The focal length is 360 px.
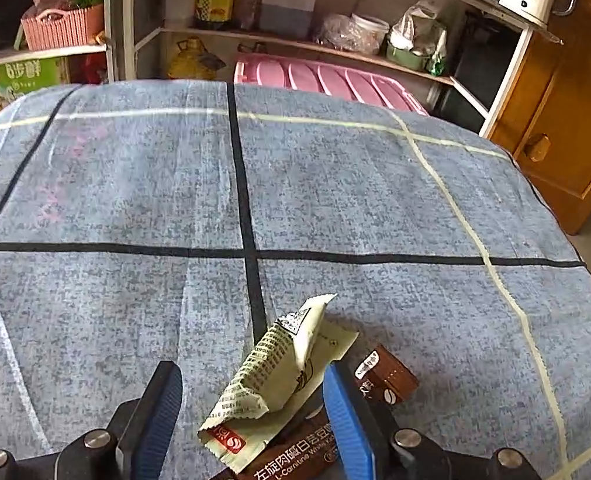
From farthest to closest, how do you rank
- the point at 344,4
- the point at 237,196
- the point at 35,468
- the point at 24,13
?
the point at 344,4 → the point at 24,13 → the point at 237,196 → the point at 35,468

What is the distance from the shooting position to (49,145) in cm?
22.7

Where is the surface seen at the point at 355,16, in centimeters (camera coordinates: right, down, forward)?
(21.2, -72.6, 99.3)

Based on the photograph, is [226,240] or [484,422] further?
[226,240]

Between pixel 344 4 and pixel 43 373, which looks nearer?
pixel 43 373

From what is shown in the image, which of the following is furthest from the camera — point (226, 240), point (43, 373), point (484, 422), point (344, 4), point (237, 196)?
point (344, 4)

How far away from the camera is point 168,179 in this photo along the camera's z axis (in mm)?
220

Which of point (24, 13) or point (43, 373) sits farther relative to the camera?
point (24, 13)

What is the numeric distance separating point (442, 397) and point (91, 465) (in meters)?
0.155

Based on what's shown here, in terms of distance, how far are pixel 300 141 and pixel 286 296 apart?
150 mm

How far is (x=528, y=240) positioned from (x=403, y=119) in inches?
6.94

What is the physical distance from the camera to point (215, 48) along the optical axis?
1060mm

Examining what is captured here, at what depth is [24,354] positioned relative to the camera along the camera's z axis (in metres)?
0.119

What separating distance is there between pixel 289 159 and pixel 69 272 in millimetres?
169

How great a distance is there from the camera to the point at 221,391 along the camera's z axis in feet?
0.443

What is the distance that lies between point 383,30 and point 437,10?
0.208m

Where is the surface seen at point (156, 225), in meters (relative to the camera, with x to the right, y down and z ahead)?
(-0.078, -0.009, 0.192)

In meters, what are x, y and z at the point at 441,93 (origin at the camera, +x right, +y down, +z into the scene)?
(0.563, -0.563, 1.217)

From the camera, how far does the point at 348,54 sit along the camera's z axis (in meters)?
1.019

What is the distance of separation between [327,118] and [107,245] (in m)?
0.226

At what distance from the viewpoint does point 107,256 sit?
0.167 m

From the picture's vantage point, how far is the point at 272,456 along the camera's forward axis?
115 mm

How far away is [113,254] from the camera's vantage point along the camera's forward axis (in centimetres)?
16.9
